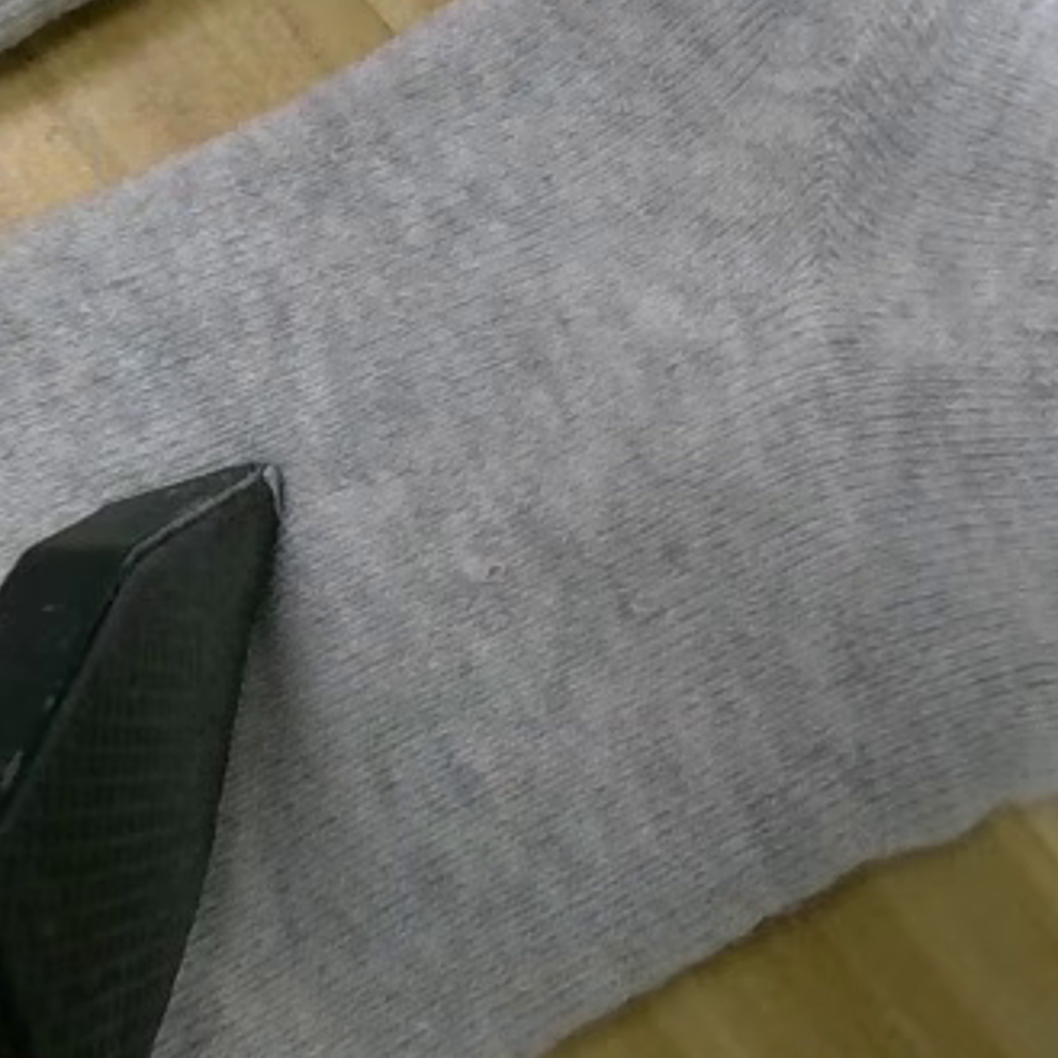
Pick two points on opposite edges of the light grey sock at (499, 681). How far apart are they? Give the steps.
True span ≈ 7.7 cm
Edges: (227, 140), (651, 981)
Apparent span = sqrt((651 - 227)^2 + (981 - 140)^2) = 942 px
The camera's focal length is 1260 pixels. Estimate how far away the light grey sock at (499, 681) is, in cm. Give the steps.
Depth = focal length * true span / apparent span = 1260 * 7.7 / 942 = 10.3 cm
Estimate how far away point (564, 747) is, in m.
0.093
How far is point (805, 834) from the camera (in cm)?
9.4
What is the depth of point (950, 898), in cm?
9.9
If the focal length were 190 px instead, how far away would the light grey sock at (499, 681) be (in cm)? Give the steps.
Depth = focal length * true span / apparent span = 190 * 7.7 / 942 = 1.6 cm
